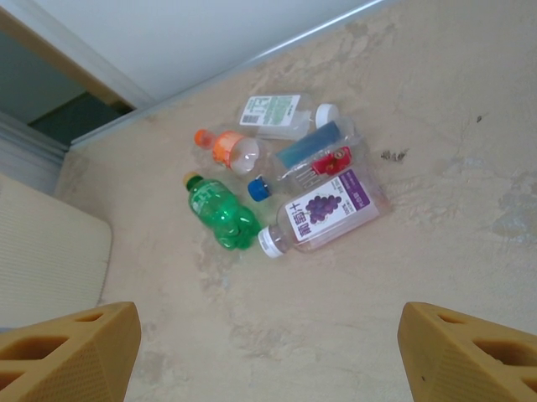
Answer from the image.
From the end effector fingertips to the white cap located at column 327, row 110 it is 384 mm.
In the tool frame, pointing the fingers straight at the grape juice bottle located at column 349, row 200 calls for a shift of 89 mm to the right and 97 mm down.
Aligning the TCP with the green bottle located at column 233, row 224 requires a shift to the left.
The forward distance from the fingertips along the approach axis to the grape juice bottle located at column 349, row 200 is 264 mm.
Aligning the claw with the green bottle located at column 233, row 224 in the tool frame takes 47 mm to the left and 150 mm down.
